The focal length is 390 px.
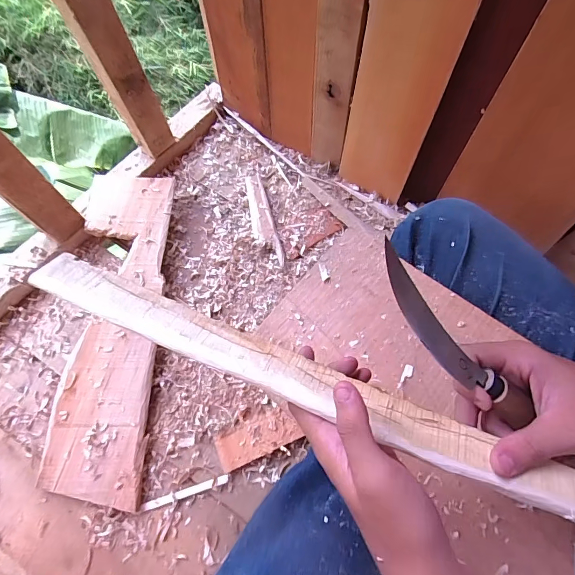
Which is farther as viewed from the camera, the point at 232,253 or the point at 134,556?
the point at 232,253

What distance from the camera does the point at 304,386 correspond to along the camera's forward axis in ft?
0.861

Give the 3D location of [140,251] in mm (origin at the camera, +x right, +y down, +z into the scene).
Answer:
(-217, -58, 597)

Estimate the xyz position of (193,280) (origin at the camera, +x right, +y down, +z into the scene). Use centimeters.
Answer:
(-14.5, -1.5, 62.2)

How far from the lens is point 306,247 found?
0.628 metres

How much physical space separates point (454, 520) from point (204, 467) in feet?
1.062

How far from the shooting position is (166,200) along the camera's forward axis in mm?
631

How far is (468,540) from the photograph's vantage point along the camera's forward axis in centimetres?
30.6

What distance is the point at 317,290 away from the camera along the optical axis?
414 mm

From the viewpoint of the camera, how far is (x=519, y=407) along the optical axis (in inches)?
10.14

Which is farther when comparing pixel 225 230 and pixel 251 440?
pixel 225 230

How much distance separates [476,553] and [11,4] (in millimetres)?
2713

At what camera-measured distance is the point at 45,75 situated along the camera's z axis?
86.89 inches

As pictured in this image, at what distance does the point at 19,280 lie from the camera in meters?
0.587

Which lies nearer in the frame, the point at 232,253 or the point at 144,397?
the point at 144,397

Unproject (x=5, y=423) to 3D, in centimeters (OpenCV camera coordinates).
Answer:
(-36.7, 17.6, 55.1)

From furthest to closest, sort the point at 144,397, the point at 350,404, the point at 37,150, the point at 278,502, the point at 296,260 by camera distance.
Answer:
1. the point at 37,150
2. the point at 296,260
3. the point at 144,397
4. the point at 278,502
5. the point at 350,404

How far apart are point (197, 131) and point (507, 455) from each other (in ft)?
2.246

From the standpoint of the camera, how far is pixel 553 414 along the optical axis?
9.16 inches

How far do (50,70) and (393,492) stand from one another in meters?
2.767

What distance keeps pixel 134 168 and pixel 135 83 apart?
0.482 ft

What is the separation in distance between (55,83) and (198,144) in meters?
2.125

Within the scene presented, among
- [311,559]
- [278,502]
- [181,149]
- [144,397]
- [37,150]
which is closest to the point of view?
[311,559]
